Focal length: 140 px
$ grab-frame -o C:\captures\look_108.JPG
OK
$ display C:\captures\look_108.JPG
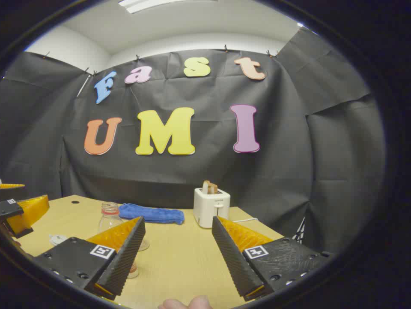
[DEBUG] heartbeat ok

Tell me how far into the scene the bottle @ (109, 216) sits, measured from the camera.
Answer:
159mm
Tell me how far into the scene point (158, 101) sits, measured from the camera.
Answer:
763mm
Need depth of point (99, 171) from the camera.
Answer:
673mm
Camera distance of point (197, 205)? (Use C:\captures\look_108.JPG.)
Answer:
563mm
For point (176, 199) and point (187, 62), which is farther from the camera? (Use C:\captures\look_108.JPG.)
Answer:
point (187, 62)
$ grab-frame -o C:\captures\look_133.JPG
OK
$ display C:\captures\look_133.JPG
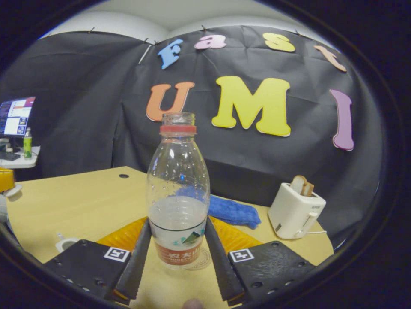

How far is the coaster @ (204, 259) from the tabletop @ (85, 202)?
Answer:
407mm
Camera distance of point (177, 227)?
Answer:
94mm
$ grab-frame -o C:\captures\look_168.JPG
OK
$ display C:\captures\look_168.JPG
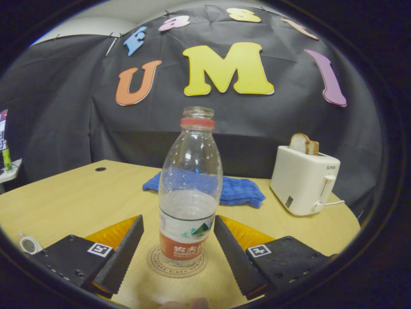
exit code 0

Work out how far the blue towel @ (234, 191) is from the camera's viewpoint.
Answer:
360mm
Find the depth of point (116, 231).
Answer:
83mm
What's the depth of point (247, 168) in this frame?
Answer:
493mm
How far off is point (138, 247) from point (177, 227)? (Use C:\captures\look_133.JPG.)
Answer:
37mm
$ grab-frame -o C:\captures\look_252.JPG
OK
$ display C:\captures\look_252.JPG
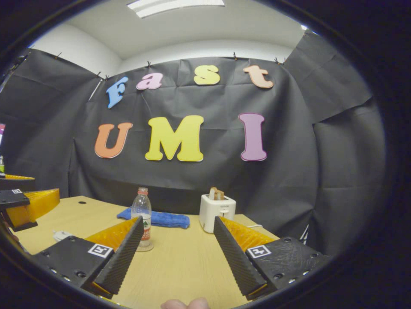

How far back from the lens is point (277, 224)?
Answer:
635mm
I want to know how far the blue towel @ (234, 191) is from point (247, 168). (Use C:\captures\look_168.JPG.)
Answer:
162mm
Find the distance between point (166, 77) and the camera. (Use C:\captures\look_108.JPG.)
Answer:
802mm
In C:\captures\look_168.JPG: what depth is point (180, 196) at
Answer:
99mm
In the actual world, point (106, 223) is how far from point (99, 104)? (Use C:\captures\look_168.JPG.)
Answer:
862mm
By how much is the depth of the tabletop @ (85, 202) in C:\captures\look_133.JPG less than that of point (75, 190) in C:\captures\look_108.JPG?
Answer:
363mm
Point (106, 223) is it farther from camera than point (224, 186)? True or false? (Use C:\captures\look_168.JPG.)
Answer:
false
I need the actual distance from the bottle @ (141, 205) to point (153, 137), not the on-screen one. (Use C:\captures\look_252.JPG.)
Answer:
552mm
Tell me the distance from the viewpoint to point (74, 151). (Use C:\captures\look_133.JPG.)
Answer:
606mm
